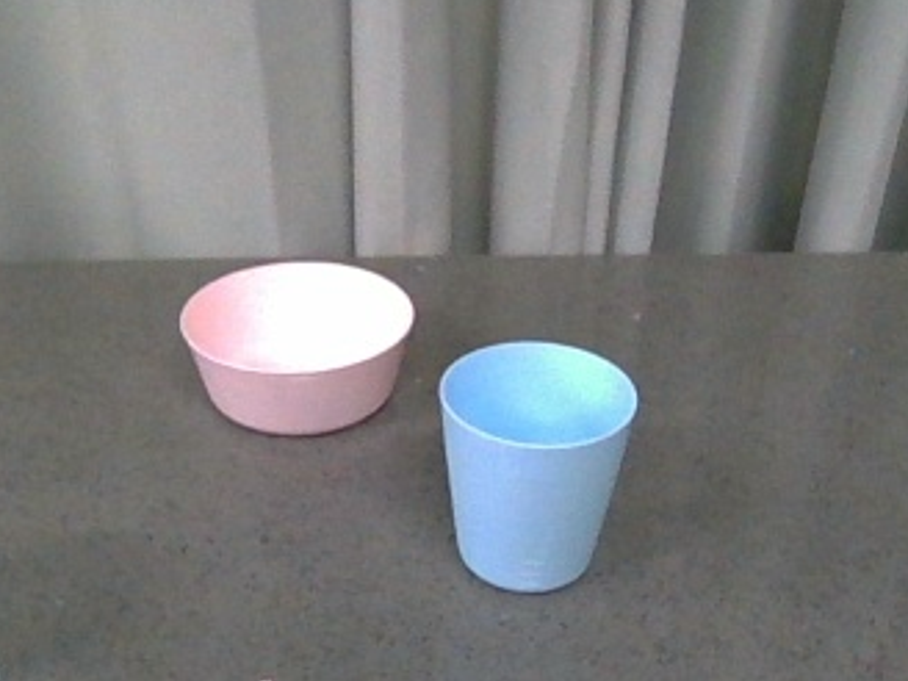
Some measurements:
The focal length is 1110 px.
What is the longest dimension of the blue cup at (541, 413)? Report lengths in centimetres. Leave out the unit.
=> 10.3
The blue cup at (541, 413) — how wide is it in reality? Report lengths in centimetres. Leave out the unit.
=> 6.5
